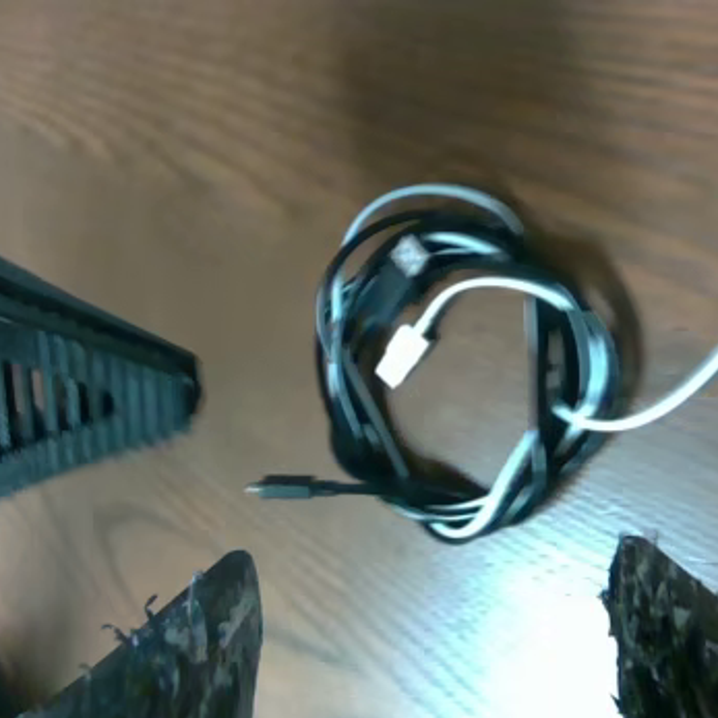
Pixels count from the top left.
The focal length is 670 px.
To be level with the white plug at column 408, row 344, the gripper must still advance 7.4 inches.
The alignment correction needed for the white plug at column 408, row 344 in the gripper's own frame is 0.2 inches left and 1.4 inches down.
